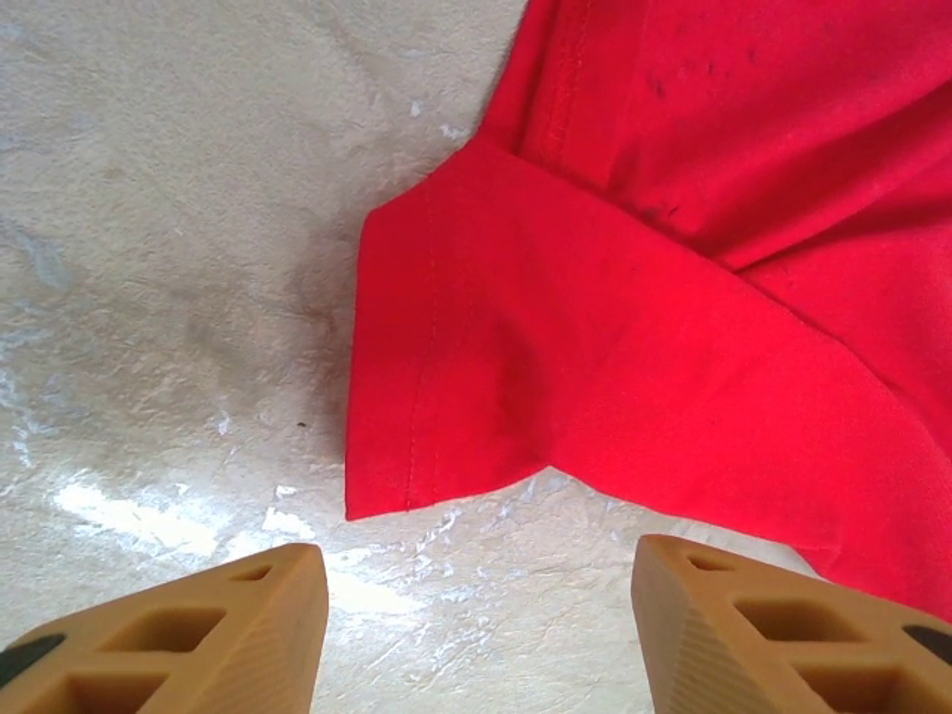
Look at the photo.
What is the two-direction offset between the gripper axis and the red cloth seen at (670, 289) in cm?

right 5.2 and up 1.9

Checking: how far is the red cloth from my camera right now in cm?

15.5

